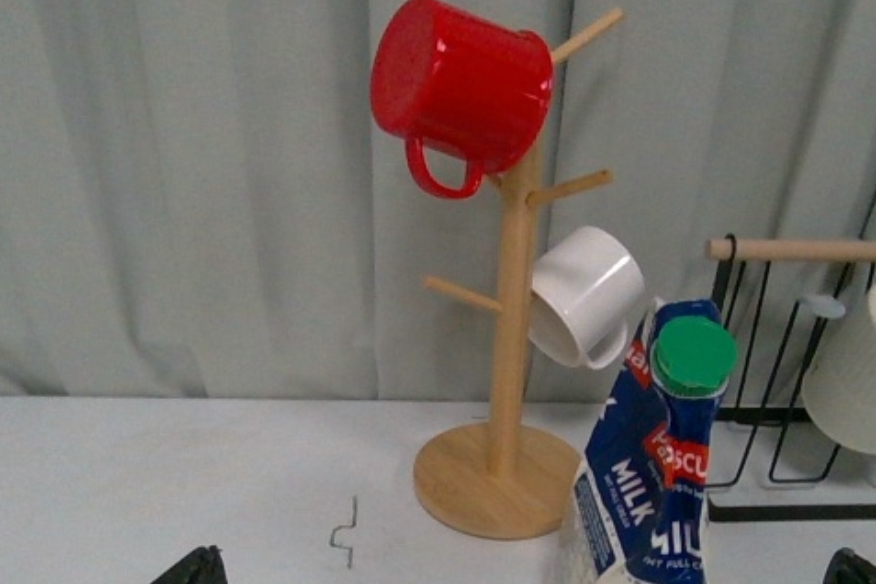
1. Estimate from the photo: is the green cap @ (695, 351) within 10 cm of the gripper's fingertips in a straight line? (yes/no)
no
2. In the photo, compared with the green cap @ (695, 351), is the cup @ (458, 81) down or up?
up
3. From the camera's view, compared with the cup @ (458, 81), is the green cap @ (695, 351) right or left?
right
